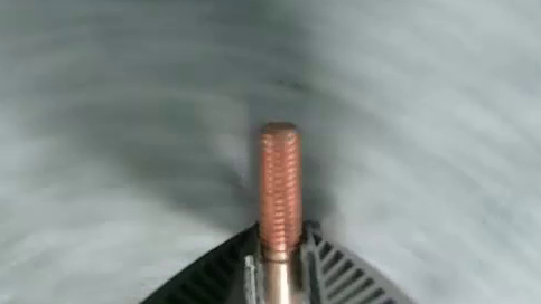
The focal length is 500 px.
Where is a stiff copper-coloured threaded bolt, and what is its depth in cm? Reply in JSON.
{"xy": [280, 148], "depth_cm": 11.3}
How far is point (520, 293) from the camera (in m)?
0.124
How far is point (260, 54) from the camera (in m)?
0.109
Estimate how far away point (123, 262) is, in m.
0.126
